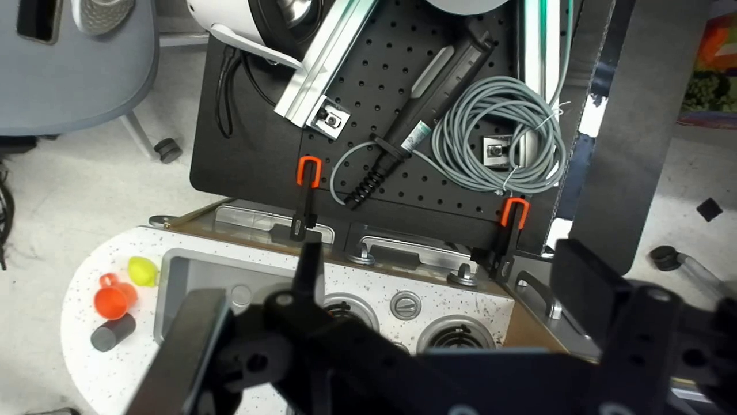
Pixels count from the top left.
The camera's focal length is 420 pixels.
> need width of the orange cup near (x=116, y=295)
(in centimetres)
5.4
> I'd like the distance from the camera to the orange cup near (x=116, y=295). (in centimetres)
70.8
